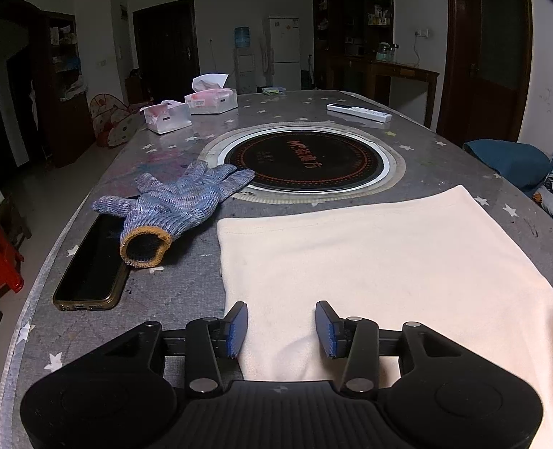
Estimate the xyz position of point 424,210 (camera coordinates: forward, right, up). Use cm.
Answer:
(24.6, 15.2, 1.7)

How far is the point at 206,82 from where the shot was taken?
2.084 feet

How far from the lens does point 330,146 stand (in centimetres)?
42.2

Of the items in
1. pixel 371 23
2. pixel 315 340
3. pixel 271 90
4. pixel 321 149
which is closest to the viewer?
pixel 315 340

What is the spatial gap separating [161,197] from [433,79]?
2.572 m

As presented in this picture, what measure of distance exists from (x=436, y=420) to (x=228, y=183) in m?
0.300

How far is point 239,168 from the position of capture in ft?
1.192

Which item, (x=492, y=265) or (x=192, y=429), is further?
(x=492, y=265)

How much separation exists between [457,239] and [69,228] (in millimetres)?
448

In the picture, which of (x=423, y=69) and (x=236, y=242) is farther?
(x=423, y=69)

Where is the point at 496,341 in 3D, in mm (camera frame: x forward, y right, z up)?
(126, 155, -79)

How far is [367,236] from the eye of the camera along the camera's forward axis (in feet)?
0.724

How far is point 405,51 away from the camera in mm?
2110

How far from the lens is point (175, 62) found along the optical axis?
145.90 inches

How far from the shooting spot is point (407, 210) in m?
0.246

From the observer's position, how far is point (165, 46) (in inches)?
137.82

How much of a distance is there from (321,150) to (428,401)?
0.396 meters

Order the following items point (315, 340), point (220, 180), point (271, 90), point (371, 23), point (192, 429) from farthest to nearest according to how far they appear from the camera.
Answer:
1. point (371, 23)
2. point (271, 90)
3. point (220, 180)
4. point (315, 340)
5. point (192, 429)

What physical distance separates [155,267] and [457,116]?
2.561 meters

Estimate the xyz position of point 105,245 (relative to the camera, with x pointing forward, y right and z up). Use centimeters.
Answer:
(22.5, -17.0, -1.8)

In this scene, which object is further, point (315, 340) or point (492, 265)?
point (492, 265)

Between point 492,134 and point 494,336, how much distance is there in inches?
87.16

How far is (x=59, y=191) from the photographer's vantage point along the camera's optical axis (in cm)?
199.9
